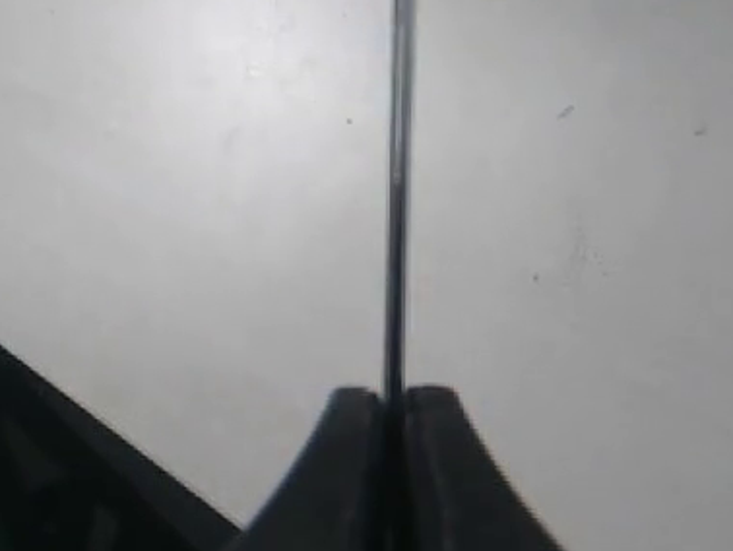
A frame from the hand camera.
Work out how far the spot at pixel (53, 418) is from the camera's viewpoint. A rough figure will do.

0.37 m

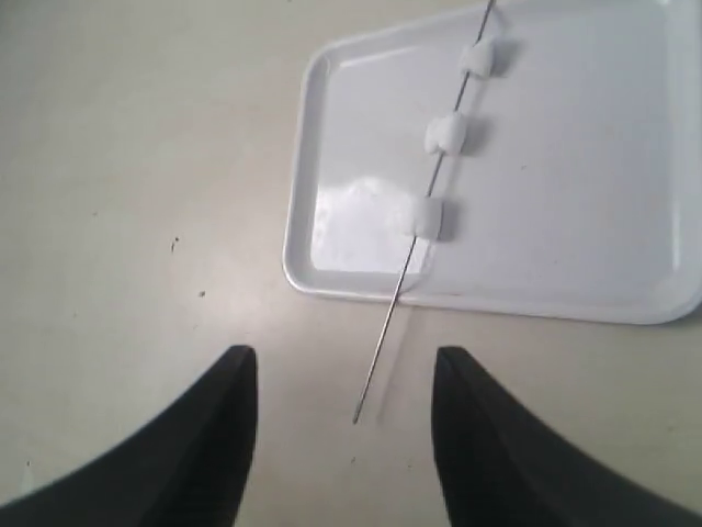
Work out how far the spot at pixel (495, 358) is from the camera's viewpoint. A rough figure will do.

0.30 m

